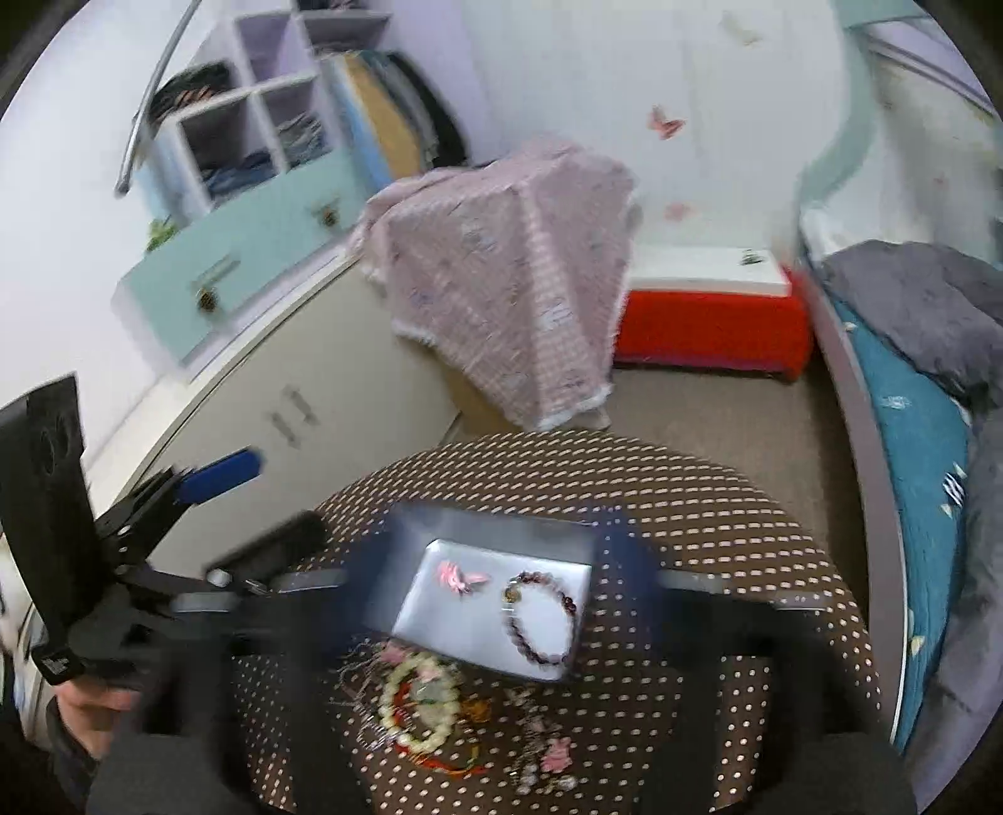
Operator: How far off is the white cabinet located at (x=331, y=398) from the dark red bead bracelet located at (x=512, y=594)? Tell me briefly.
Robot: 30.6 in or so.
